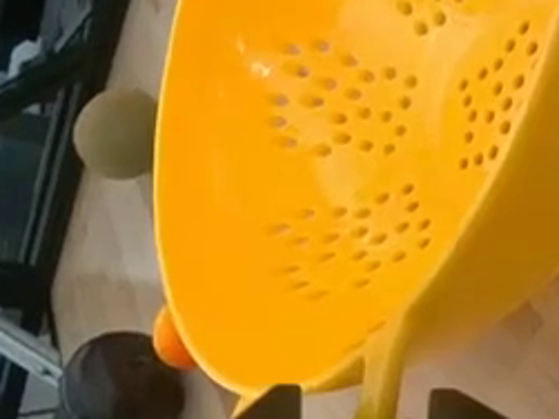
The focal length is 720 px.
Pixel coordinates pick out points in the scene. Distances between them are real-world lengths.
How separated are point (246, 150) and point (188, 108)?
0.020 meters

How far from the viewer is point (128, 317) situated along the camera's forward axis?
0.458 metres

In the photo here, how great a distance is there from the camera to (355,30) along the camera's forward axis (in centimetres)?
21.6

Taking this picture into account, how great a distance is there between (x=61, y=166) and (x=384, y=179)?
1.553 feet

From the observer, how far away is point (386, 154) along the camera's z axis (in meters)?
0.211

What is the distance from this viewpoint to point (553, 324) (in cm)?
16.5

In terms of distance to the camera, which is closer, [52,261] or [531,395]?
[531,395]

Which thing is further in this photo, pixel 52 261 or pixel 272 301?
pixel 52 261

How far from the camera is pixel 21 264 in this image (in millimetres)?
664

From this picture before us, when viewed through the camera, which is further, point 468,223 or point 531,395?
point 531,395

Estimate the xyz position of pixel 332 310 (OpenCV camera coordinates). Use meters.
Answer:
(0.013, 0.025, 0.175)

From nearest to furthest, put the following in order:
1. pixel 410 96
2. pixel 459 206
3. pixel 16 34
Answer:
pixel 459 206 → pixel 410 96 → pixel 16 34

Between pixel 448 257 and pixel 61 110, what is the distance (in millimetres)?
589

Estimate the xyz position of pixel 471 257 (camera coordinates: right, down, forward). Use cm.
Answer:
(2.6, 0.7, 9.8)

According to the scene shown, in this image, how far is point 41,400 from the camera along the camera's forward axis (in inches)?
26.11

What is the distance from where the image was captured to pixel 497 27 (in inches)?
7.50

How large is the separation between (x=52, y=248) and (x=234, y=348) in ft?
1.754

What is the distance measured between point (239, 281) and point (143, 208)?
28.6 centimetres

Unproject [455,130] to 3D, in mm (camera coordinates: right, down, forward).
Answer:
(48, -21, 198)

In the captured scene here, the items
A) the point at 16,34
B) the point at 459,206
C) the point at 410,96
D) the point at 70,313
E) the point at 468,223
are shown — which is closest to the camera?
the point at 468,223

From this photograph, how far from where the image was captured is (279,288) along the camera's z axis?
0.606 feet

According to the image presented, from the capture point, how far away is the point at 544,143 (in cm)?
9.3

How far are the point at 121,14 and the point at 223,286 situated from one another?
0.441m
